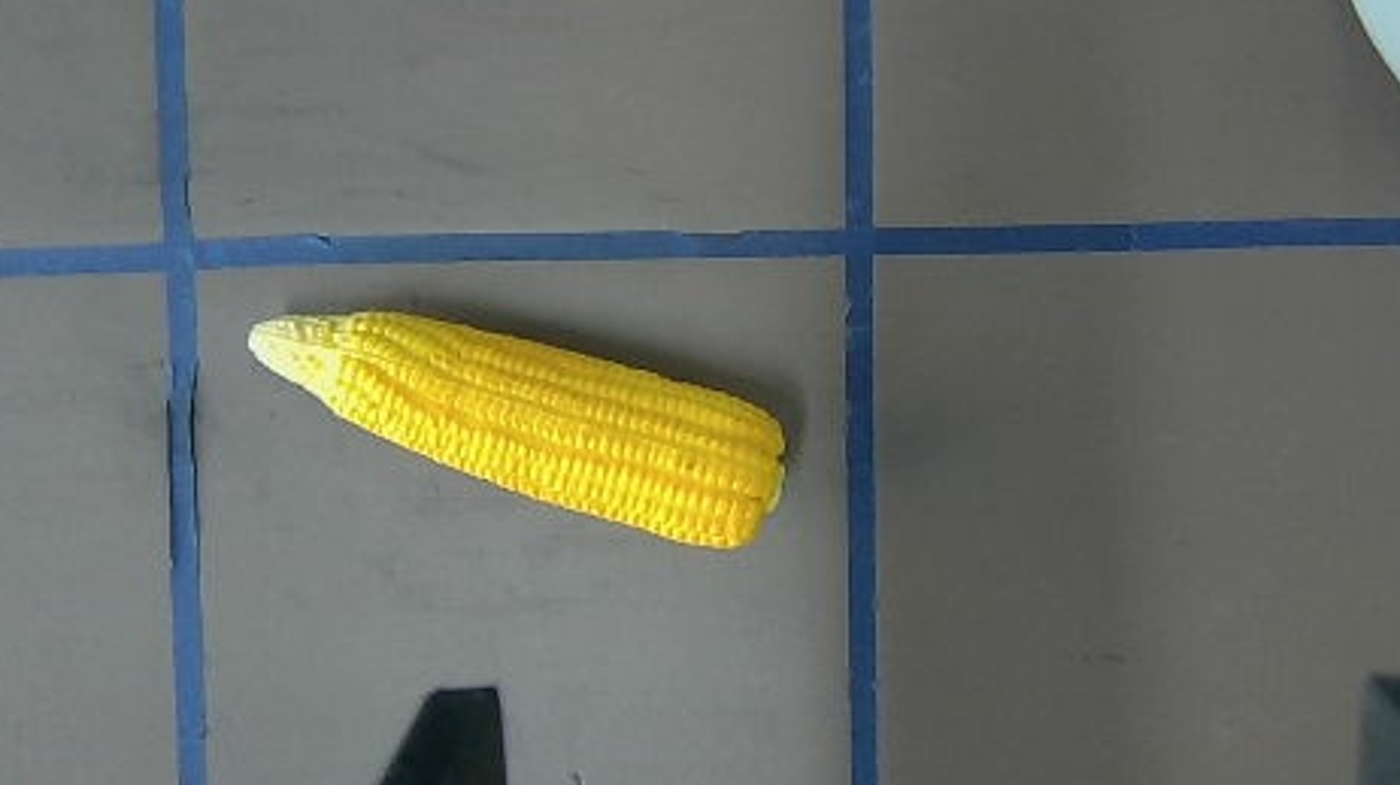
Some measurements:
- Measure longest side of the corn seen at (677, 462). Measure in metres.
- Around 0.18 m
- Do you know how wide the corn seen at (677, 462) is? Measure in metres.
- Around 0.05 m
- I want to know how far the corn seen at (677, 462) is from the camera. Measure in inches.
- Around 18 in
